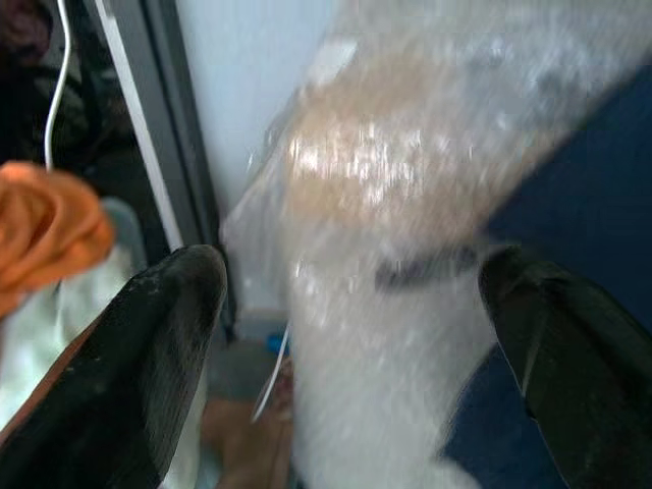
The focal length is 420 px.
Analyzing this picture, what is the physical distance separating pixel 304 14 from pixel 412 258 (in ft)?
2.022

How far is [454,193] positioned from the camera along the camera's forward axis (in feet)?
0.517

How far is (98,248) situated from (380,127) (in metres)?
0.325

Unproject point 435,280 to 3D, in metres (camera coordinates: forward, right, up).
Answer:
(0.176, 0.045, -0.016)

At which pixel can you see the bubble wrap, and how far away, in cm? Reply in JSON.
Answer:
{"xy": [388, 204], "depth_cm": 16.8}

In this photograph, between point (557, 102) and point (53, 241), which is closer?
point (557, 102)

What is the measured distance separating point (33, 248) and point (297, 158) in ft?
0.893

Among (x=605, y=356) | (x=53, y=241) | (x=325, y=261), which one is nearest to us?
(x=605, y=356)

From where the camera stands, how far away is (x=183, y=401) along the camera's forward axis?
7.9 centimetres

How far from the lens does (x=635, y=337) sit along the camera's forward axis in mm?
64

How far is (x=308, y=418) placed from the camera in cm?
26.6

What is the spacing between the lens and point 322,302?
205 mm

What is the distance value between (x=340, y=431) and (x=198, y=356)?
0.194 m

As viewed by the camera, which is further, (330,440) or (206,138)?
(206,138)

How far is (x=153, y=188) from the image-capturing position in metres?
0.825

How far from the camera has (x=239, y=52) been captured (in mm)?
709

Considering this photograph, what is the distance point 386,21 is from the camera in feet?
0.637

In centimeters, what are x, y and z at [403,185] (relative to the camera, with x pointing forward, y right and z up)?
(16.3, 2.9, 2.3)
